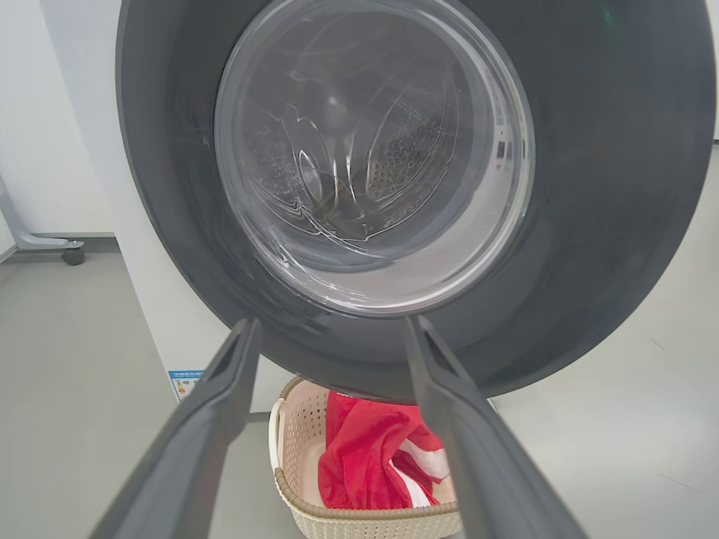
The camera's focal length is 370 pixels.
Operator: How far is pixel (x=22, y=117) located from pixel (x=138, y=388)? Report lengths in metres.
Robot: It comes to 0.625 metres.
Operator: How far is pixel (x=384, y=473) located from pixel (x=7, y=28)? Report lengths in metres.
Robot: It comes to 0.974 metres.
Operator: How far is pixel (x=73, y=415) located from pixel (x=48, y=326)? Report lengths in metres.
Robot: It comes to 0.242 metres.
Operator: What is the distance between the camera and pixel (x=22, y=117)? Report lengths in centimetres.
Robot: Depth: 67.2 centimetres.
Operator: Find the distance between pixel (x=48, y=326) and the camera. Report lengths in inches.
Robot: Roughly 25.3 inches.
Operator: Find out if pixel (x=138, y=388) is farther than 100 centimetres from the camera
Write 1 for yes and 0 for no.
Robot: 0
